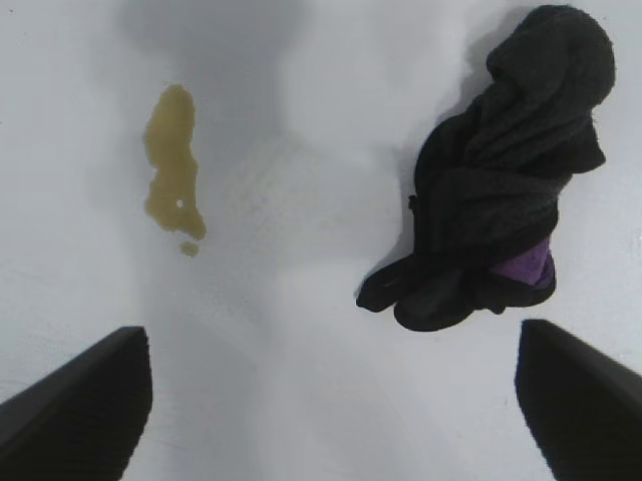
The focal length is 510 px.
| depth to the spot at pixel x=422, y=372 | 253 millimeters |
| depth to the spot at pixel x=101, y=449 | 100 millimeters |
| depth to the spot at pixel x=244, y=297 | 278 millimeters |
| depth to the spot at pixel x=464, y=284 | 211 millimeters |
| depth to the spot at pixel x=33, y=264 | 317 millimeters |
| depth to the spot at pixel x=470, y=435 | 250 millimeters |
